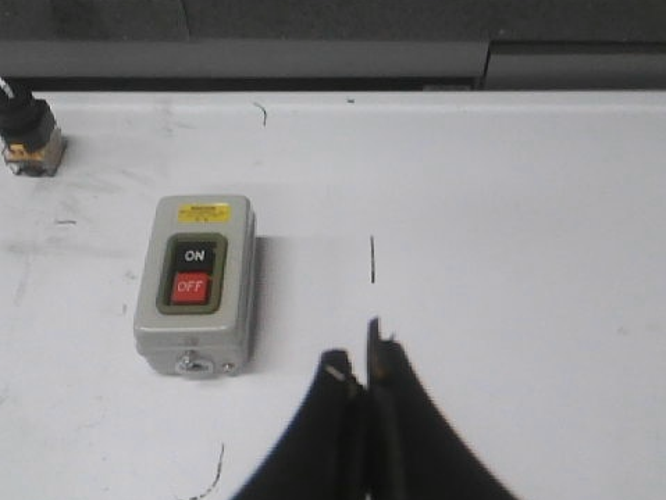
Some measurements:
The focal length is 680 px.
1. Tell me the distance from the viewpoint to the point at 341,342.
I'd say 40.9 centimetres.
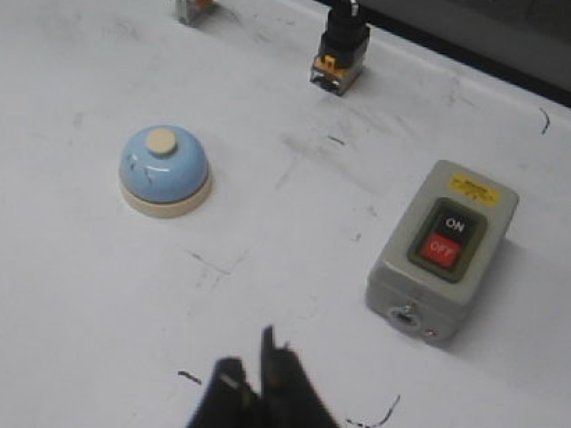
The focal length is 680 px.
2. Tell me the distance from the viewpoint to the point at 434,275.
I'd say 38.4 centimetres.
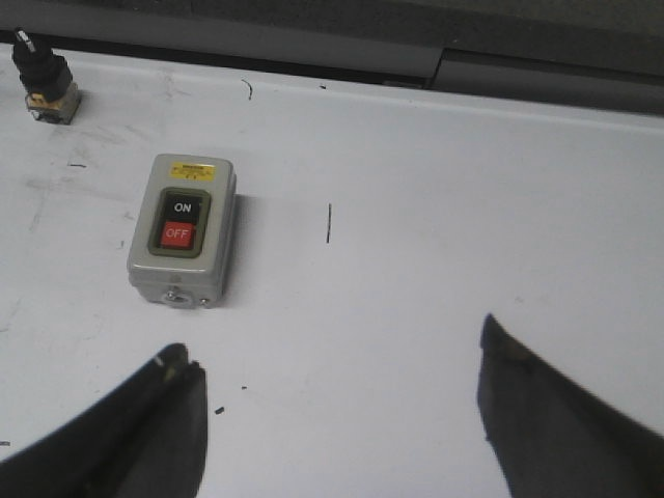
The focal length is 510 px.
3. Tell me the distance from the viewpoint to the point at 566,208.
I'd say 44.2 centimetres.
